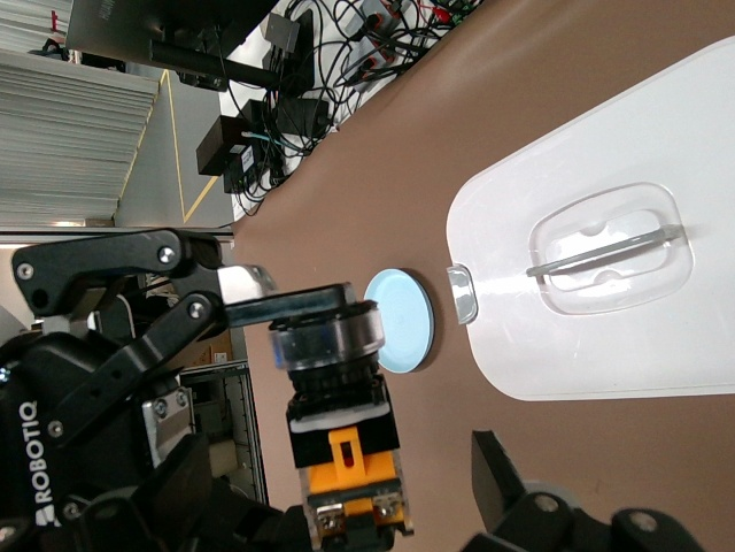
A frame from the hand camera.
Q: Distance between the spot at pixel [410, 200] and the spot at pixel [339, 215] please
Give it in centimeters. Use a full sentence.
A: The actual distance between the spot at pixel [410, 200] and the spot at pixel [339, 215] is close to 22.0 centimeters.
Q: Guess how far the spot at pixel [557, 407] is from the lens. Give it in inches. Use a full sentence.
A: The spot at pixel [557, 407] lies at roughly 22.2 inches from the camera.
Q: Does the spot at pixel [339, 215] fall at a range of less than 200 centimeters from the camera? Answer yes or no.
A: yes
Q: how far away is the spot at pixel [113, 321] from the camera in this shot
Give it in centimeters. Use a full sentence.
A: The spot at pixel [113, 321] lies at roughly 22.8 centimeters from the camera.
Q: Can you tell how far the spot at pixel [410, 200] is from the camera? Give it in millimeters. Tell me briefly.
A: The depth of the spot at pixel [410, 200] is 767 millimeters.
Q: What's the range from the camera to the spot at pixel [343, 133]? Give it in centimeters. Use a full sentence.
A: The spot at pixel [343, 133] lies at roughly 91.9 centimeters from the camera.
